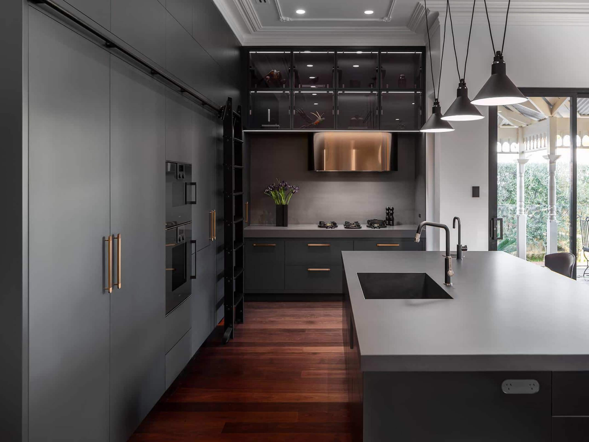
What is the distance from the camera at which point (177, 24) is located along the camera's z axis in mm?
2666

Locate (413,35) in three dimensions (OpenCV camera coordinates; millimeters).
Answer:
(1326, -2072, 4707)

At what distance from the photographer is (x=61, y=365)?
1525mm

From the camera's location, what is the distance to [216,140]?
365cm

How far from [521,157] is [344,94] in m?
1.98

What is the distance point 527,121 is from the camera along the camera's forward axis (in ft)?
14.1

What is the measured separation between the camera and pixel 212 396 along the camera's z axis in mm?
2639

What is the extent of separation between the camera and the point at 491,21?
417cm

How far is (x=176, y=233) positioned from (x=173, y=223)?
0.26 ft

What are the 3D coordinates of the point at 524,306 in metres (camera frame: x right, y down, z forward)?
(0.92, 0.34, 1.68)

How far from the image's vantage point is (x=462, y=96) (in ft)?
8.03

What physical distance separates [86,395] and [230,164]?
2248mm

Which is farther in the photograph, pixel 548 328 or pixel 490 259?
pixel 490 259

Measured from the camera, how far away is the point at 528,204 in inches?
170

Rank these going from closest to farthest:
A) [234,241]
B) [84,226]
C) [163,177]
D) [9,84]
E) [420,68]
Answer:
[9,84] → [84,226] → [163,177] → [234,241] → [420,68]

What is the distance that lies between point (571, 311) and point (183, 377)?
93.2 inches

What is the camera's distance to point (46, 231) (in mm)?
1426

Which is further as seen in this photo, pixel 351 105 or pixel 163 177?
pixel 351 105

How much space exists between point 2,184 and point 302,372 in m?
2.25

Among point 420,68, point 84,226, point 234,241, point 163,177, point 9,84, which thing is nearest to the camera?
point 9,84

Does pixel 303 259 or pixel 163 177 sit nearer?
pixel 163 177

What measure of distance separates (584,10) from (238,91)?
3490mm

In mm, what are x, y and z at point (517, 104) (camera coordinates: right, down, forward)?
(2218, -1162, 4191)
